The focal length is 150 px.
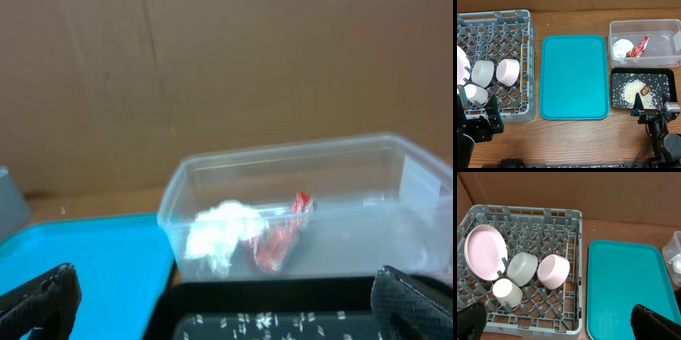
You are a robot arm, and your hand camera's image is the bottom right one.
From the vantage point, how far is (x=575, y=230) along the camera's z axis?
71.2 cm

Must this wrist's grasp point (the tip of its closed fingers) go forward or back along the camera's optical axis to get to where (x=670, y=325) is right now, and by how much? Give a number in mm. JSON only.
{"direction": "back", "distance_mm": 26}

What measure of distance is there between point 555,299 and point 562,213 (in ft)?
1.230

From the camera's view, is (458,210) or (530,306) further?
(458,210)

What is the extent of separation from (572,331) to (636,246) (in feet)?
1.566

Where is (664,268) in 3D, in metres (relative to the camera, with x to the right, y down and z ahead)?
(0.373, 0.049, 0.616)

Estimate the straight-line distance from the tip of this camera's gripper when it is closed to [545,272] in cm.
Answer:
38.5

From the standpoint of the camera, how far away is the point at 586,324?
475 mm

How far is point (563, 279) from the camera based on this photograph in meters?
0.469

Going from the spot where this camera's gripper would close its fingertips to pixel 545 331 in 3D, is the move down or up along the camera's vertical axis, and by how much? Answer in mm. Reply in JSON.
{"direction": "down", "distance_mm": 155}

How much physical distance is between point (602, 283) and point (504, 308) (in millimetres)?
355

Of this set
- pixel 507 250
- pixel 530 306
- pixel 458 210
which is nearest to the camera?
pixel 530 306

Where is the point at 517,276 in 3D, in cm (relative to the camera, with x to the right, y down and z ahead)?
(-15.7, 6.2, 45.5)

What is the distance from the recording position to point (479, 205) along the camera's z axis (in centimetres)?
65.0

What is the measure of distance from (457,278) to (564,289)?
405 millimetres

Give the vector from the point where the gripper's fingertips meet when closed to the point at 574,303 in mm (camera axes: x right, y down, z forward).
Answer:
(26, 126, 414)

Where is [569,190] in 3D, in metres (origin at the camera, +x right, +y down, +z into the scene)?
(0.000, -0.288, 0.671)

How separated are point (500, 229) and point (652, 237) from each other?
2.317ft

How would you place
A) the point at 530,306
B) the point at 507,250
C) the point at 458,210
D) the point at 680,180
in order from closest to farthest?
the point at 530,306, the point at 507,250, the point at 680,180, the point at 458,210

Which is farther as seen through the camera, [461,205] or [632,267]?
[461,205]

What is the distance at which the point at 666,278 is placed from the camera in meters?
0.592

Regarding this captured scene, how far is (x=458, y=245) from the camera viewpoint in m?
0.560

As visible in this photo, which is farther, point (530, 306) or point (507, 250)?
point (507, 250)

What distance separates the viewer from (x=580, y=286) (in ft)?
1.491

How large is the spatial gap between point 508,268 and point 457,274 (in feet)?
0.688

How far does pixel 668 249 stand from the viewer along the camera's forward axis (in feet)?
2.095

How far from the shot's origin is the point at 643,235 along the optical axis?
29.16 inches
